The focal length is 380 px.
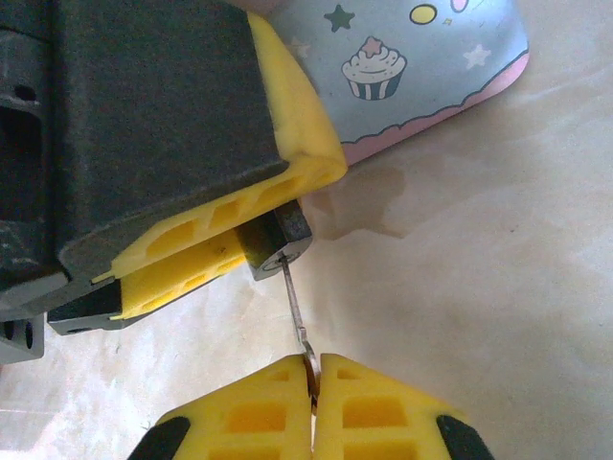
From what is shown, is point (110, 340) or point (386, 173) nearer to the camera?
point (386, 173)

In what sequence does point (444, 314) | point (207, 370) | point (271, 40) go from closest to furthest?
point (271, 40) < point (444, 314) < point (207, 370)

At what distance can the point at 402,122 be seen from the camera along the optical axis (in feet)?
0.37

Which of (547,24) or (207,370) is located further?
(207,370)

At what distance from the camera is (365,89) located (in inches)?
4.16

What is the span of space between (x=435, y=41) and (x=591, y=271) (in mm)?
67

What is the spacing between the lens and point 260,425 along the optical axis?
7.2 cm

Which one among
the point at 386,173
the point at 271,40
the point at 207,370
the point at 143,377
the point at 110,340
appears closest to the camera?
the point at 271,40

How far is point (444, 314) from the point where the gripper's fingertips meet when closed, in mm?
38

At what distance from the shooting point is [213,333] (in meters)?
0.16

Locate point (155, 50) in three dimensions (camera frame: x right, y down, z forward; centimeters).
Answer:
(-2.6, -3.1, 6.4)

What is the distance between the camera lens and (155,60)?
0.208ft

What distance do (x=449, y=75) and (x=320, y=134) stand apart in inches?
2.00

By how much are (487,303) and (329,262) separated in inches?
2.09

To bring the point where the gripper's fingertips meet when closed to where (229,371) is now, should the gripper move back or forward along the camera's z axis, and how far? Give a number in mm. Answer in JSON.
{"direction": "forward", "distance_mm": 47}

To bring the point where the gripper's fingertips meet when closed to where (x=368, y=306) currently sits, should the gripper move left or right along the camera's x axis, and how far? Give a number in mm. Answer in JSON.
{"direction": "right", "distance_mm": 18}

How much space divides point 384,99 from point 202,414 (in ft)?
0.30

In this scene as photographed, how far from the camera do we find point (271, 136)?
6.8cm

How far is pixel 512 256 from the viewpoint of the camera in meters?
0.09

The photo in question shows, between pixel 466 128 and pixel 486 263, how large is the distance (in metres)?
0.04

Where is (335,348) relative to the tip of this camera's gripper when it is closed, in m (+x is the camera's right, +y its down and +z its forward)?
(0.008, -0.001, 0.021)

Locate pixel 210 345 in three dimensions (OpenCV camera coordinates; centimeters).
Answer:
(-3.9, 4.6, 15.4)

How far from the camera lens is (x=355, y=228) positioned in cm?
12.8

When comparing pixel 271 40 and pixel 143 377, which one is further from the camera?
pixel 143 377

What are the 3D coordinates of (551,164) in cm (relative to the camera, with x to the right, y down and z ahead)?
(6.2, -1.8, 9.4)

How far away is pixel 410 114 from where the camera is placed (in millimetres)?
112

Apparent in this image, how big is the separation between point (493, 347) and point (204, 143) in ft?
0.25
